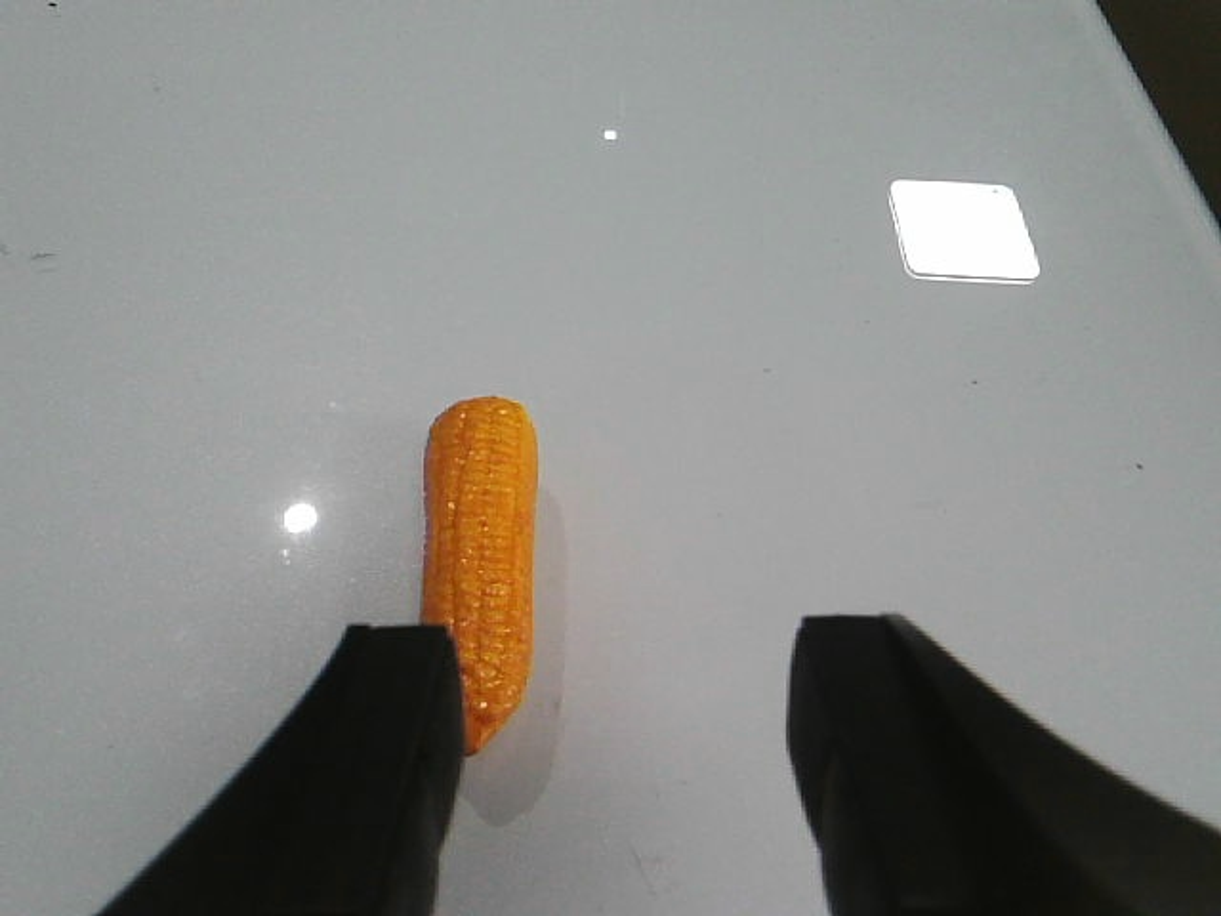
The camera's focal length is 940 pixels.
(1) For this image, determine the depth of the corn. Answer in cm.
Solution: Roughly 34.9 cm from the viewpoint.
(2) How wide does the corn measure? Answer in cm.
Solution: I'd estimate 3.8 cm.
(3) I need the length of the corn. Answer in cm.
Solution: About 13.1 cm, I think.
